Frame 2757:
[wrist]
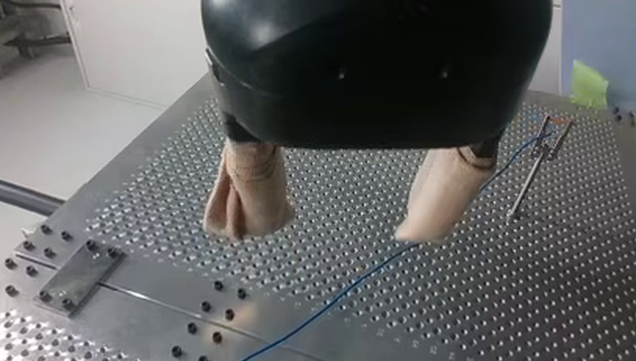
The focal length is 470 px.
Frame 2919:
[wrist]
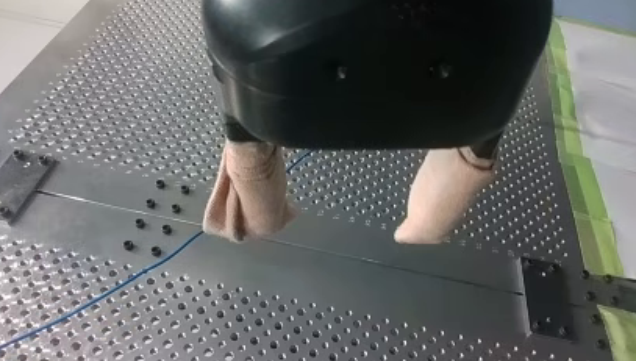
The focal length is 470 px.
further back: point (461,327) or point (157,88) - Point (157,88).
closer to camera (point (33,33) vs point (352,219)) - Point (352,219).
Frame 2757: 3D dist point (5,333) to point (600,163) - 0.88 meters.
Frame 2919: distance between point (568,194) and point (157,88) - 0.60 meters.
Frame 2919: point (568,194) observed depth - 0.66 meters.
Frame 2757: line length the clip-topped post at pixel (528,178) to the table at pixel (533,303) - 0.17 meters.
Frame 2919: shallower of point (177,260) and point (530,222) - Point (177,260).
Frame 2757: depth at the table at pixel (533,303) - 0.57 meters.
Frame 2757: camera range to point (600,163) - 0.80 meters.
